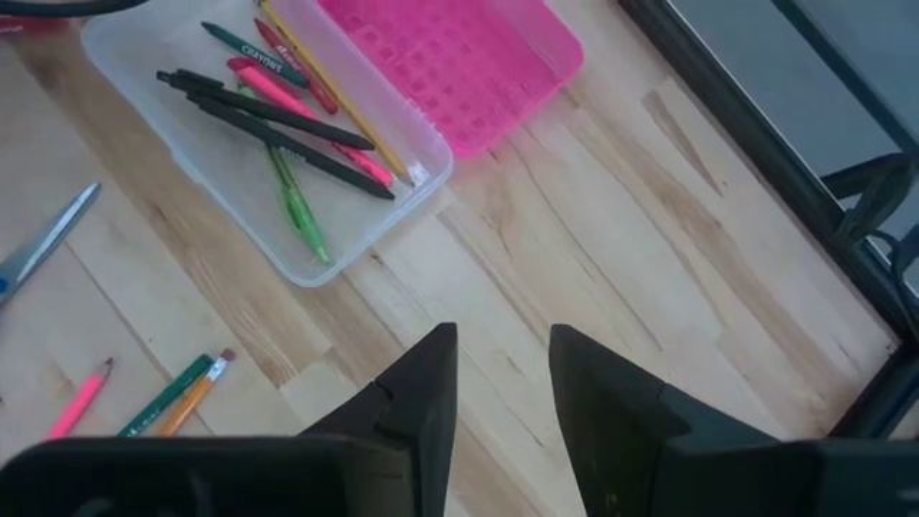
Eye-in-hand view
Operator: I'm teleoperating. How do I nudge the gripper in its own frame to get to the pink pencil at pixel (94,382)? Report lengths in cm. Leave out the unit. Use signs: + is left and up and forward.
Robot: +23, -11, +14
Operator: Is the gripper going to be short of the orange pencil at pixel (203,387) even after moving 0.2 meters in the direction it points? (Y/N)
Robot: N.
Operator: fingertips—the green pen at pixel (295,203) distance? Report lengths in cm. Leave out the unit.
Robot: 24
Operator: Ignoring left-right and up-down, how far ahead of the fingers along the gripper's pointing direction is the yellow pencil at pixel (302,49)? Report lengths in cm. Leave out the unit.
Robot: 26
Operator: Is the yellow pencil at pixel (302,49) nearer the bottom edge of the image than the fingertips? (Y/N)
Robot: N.
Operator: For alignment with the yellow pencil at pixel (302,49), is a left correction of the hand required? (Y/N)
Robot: Y.
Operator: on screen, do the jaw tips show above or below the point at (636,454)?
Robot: Above.
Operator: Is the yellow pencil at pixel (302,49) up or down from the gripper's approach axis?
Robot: up
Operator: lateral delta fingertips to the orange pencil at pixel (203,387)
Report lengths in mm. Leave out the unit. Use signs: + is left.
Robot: +170
